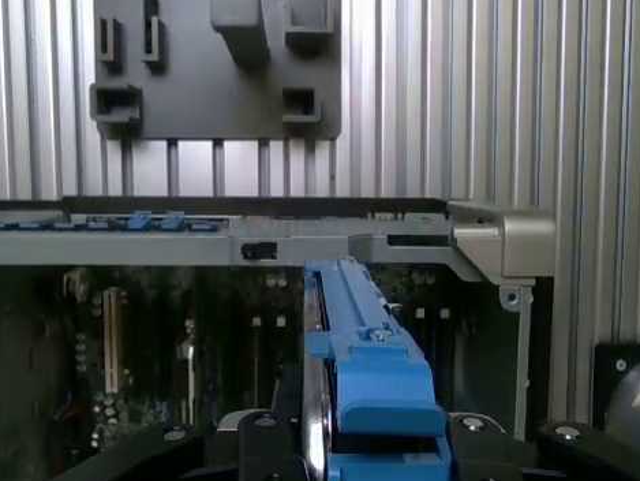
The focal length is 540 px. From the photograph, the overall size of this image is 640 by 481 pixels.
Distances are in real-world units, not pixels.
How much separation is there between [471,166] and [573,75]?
12.2 centimetres

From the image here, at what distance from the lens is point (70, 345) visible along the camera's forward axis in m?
0.450

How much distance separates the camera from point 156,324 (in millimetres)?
458

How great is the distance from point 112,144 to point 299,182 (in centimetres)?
16.4

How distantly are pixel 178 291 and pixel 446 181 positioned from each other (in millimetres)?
252

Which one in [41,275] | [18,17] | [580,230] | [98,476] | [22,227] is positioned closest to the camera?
[98,476]

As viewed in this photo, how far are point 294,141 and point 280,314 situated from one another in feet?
0.489

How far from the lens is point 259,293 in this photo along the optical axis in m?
0.459

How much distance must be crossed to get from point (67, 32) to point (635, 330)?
576 mm

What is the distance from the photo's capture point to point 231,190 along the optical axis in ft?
1.532

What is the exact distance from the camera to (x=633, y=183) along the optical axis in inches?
19.47

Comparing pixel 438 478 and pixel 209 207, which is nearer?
pixel 438 478

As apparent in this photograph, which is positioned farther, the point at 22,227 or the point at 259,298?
the point at 259,298

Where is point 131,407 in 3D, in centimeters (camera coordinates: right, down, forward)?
(-16.2, 14.4, 46.4)

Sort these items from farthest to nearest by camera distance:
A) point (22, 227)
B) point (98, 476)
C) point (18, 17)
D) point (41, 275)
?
1. point (18, 17)
2. point (41, 275)
3. point (22, 227)
4. point (98, 476)

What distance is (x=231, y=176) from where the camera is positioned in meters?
0.466

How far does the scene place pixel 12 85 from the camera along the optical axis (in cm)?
44.5

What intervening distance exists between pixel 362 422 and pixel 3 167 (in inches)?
17.91

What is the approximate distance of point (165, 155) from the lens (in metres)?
0.460

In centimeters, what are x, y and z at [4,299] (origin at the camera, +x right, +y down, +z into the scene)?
(-21.1, 4.0, 35.4)

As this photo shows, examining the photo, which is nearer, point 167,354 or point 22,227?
point 22,227

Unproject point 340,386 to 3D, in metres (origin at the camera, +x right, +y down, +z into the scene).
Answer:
(0.004, 0.029, 0.110)

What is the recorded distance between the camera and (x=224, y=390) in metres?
0.466
